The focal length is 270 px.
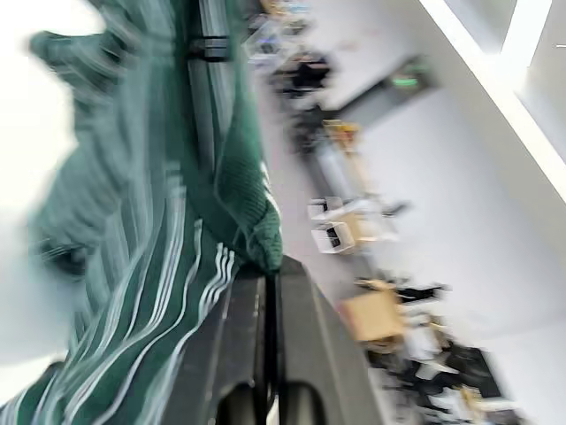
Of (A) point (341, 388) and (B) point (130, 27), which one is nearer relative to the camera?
(A) point (341, 388)

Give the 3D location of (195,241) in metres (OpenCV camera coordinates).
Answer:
(-0.038, 0.005, 0.117)

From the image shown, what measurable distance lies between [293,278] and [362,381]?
0.028 meters

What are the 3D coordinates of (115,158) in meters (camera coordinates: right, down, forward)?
(-0.088, -0.038, 0.142)

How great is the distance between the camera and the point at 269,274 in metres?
0.076

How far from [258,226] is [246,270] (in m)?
0.017

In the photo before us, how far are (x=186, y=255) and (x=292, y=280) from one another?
2.53 inches

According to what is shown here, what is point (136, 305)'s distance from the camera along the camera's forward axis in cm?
12.5

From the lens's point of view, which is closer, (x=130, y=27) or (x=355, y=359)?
(x=355, y=359)

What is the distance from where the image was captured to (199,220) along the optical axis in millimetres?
115

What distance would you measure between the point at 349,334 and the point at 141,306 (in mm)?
100

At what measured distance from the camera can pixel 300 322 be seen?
63 mm

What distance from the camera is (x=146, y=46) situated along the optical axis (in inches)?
4.06

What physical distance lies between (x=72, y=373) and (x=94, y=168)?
112 millimetres

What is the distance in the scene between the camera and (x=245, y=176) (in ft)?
0.310

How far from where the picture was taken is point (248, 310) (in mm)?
64

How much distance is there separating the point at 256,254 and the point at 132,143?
0.275ft

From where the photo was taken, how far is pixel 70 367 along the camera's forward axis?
14.0 cm

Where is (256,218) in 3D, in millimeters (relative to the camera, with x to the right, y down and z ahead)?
(-8, -4, 90)

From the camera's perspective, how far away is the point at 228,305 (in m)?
0.065
